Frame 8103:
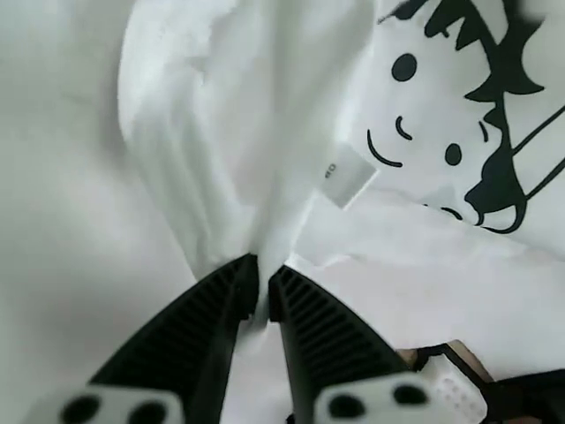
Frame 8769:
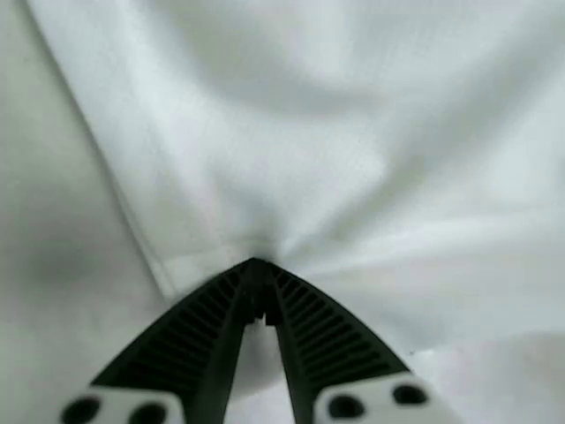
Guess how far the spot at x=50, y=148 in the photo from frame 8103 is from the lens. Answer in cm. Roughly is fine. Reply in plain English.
Estimated at 18 centimetres.
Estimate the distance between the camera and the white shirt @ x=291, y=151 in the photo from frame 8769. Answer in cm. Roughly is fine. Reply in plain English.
I'd estimate 12 centimetres.
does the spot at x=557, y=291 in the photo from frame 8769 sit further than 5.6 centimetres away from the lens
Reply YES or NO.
YES
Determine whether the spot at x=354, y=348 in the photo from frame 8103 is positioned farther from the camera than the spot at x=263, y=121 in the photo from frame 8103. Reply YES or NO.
NO
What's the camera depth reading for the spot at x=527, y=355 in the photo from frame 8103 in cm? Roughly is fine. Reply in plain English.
Somewhere near 26 centimetres.
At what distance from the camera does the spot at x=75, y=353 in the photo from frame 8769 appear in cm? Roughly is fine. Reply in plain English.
Looks like 13 centimetres.
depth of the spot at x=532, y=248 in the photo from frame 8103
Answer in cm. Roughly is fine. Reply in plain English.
Its depth is about 22 centimetres.
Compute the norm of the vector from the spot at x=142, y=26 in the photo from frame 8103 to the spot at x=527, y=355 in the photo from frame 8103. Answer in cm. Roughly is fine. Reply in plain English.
Approximately 29 centimetres.
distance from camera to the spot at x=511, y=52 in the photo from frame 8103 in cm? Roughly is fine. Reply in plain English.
16 centimetres.
